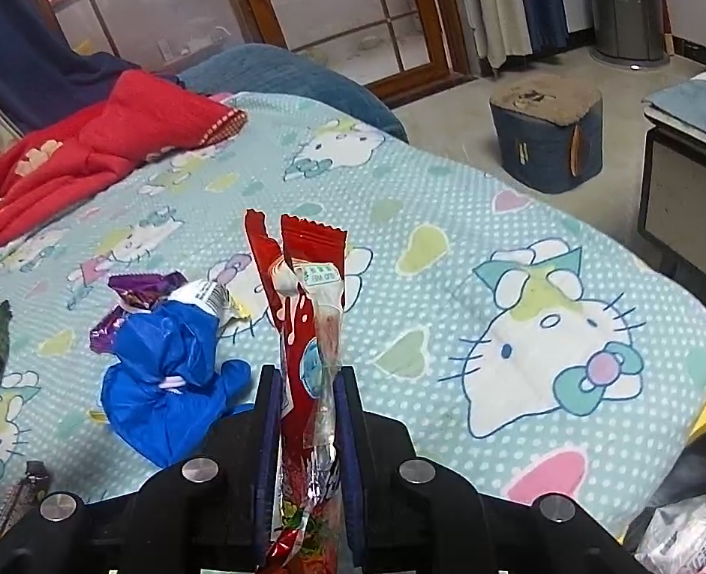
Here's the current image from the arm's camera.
**Question:** How far is the point at (158, 401) from where the picture was taken (centimetres)?
**Answer:** 19.4cm

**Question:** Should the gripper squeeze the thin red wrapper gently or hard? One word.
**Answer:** gently

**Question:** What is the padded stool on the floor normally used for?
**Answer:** sitting on

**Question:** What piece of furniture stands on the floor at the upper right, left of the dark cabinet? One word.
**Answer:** stool

